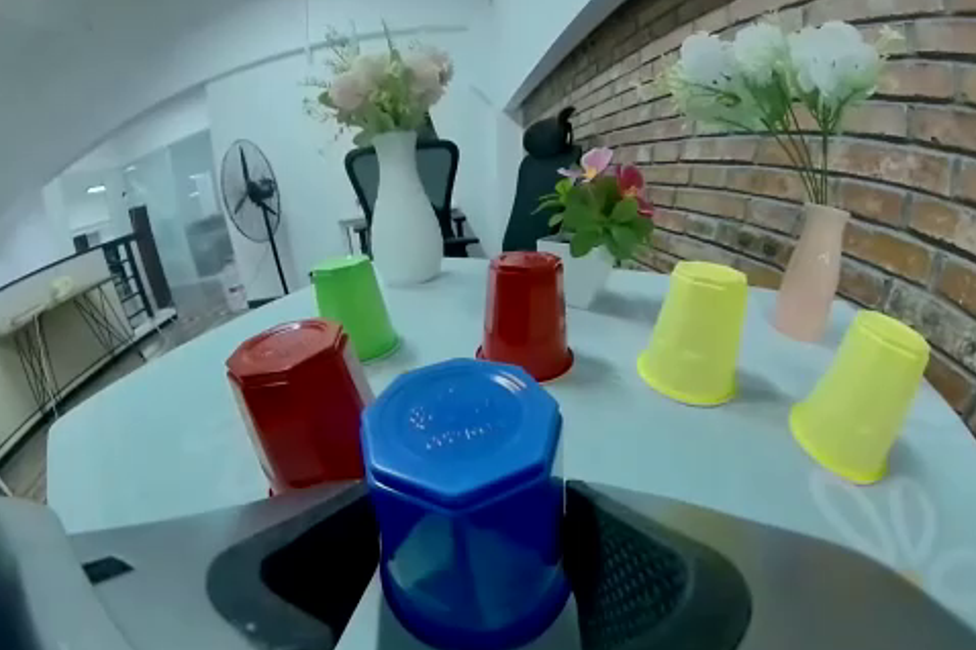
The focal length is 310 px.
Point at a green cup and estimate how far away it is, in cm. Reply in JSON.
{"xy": [348, 295], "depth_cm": 22.4}
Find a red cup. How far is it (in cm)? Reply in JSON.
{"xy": [525, 281], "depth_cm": 18.5}
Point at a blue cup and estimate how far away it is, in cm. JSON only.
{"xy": [462, 438], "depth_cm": 6.9}
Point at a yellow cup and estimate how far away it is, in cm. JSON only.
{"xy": [689, 360], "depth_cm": 16.7}
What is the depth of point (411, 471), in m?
0.063
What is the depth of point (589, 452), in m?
0.149
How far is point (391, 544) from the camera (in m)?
0.066
